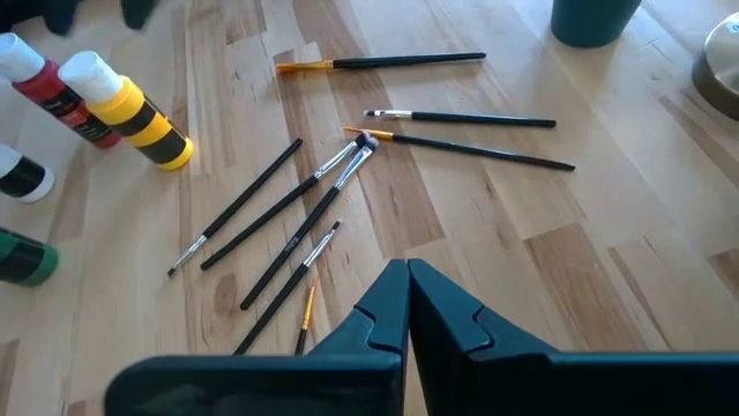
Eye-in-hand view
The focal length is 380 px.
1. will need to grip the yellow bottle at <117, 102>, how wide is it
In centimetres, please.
approximately 3 cm
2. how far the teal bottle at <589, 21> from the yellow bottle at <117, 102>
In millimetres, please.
approximately 341 mm
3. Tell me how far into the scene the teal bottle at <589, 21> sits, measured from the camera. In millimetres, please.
approximately 277 mm
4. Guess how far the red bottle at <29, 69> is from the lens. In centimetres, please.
approximately 27 cm
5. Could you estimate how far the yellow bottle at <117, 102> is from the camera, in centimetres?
approximately 25 cm
